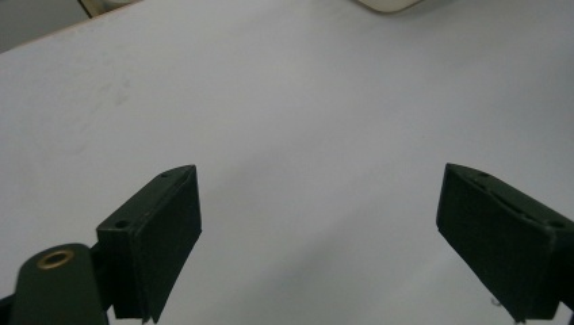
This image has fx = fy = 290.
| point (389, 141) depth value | 19 centimeters |
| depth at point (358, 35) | 26 centimeters |
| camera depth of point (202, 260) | 16 centimeters |
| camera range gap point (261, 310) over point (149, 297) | 7 centimeters |
